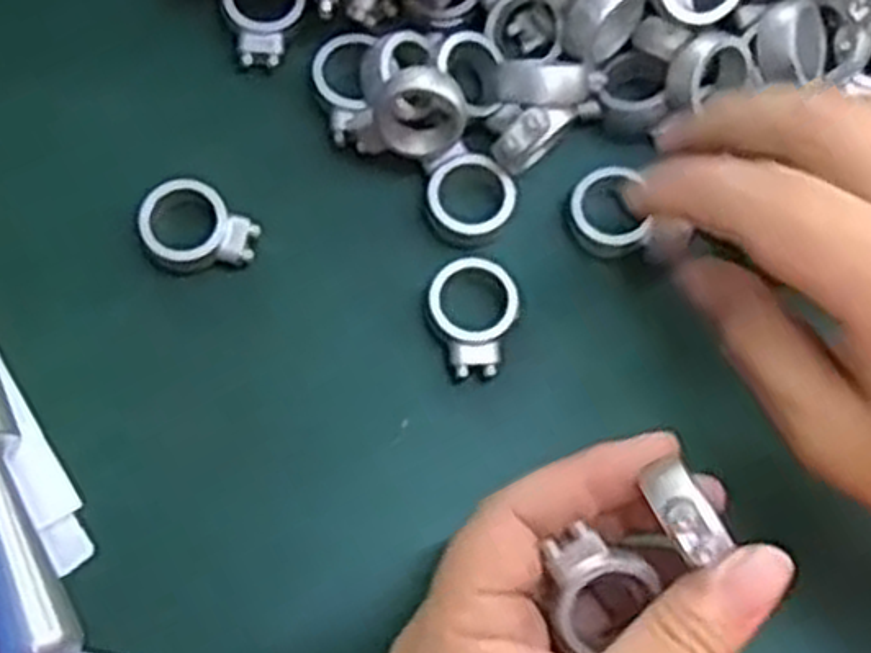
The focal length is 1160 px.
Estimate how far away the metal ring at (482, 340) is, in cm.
33.5
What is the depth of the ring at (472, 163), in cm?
34.2
